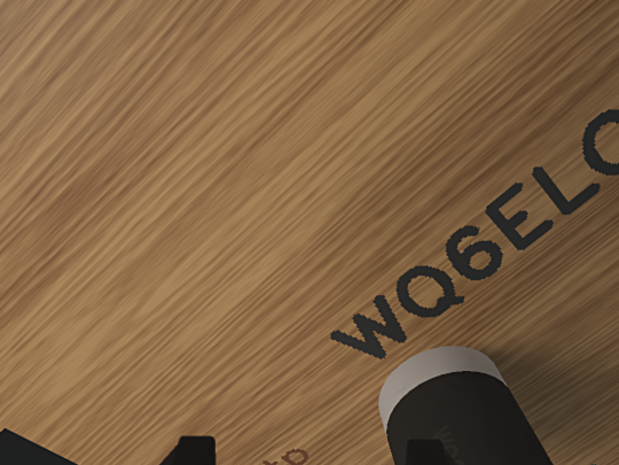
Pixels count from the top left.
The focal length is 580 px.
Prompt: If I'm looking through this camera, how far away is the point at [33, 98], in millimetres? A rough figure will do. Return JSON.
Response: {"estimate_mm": 169}

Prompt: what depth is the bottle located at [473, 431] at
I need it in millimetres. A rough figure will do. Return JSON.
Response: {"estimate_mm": 193}

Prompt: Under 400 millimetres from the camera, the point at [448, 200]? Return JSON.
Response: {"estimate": true}

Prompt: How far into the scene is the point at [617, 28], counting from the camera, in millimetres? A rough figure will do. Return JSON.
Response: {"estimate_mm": 178}

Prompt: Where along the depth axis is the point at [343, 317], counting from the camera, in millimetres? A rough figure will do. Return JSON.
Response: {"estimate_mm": 219}

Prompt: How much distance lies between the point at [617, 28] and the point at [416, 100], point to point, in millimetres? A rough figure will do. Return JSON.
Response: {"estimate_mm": 66}

